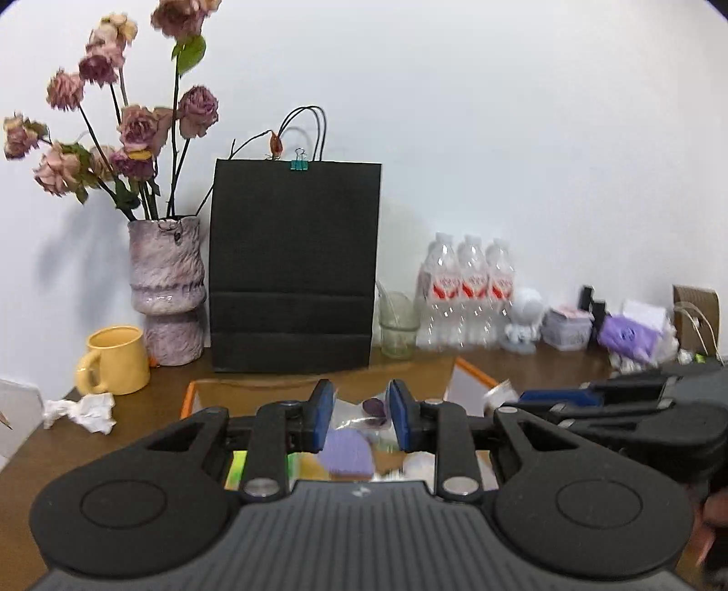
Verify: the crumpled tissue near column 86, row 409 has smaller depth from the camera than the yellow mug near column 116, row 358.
yes

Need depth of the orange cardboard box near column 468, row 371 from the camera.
approximately 41.0 centimetres

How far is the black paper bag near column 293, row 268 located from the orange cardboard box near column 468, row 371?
approximately 28.7 centimetres

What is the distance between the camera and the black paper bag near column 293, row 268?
approximately 49.7 centimetres

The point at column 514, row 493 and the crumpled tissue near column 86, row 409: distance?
approximately 47.4 centimetres

